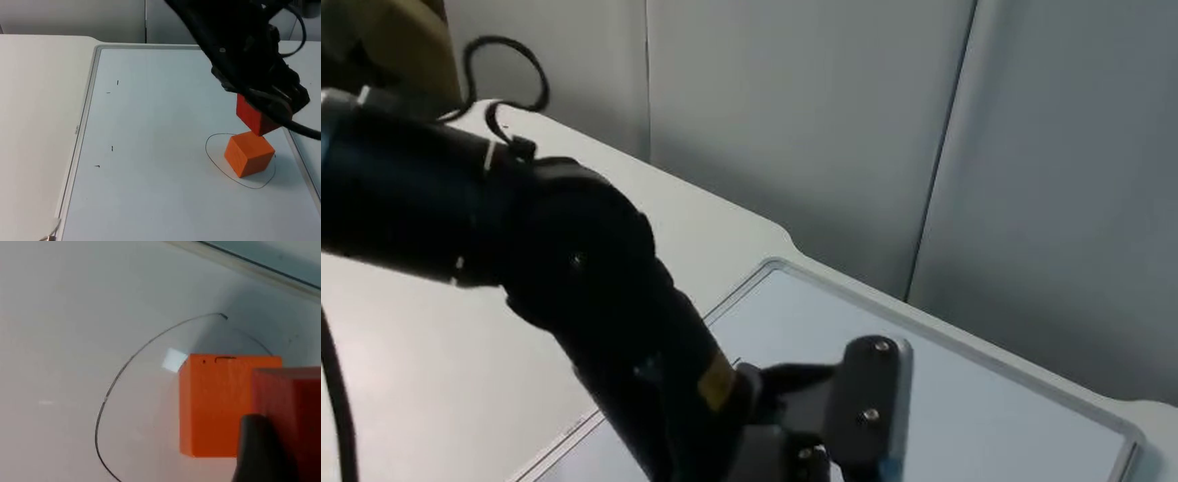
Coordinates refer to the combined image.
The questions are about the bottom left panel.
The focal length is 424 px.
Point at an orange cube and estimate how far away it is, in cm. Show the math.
Pixel: (213, 406)
Endpoints: (230, 355), (230, 457)
Size in the image = 457 - 355 = 102 px
True size ≈ 4.7 cm
Depth = focal length × true size / size in the image = 424 × 4.7 / 102 = 19.5 cm
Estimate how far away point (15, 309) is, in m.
0.26
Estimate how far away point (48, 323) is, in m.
0.27
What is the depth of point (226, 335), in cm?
27.6
